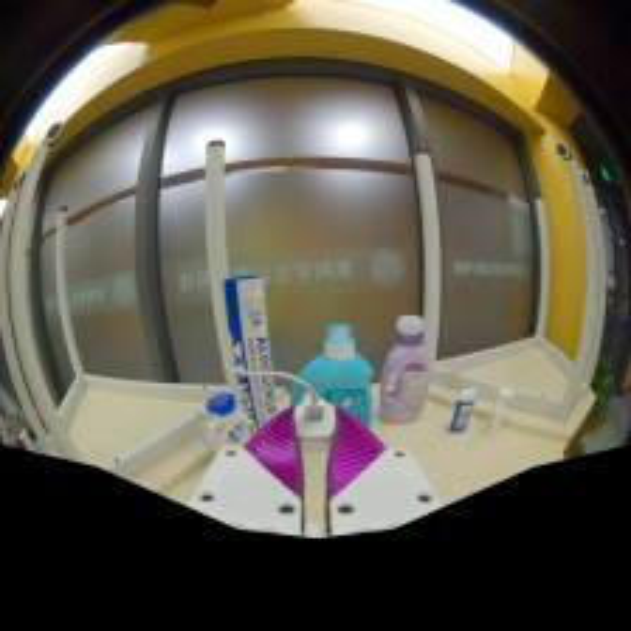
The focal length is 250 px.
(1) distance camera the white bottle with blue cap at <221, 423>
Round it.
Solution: approximately 34 cm
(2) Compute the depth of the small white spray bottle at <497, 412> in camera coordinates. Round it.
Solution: approximately 42 cm
